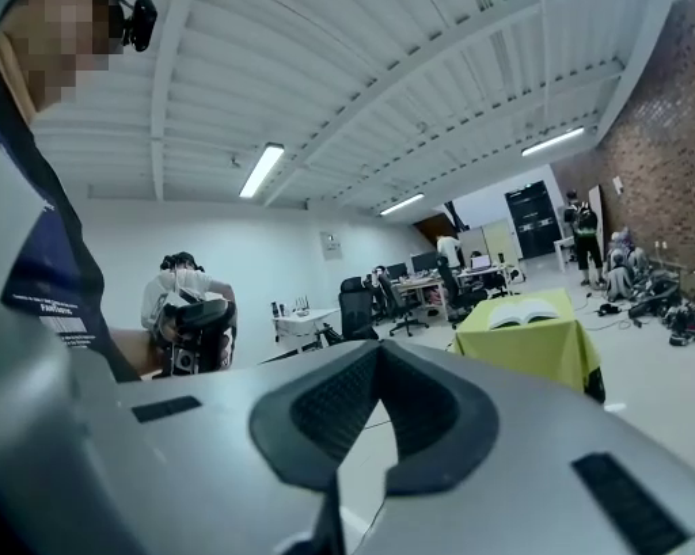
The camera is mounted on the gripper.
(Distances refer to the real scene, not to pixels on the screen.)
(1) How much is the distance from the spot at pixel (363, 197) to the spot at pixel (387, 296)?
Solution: 2.22 m
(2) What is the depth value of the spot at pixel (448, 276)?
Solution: 2.50 m
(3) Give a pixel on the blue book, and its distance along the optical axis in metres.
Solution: I can't tell, because I don't see any blue book.
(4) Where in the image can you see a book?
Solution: (526, 312)
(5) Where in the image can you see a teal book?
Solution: No teal book in view, so I can't say.
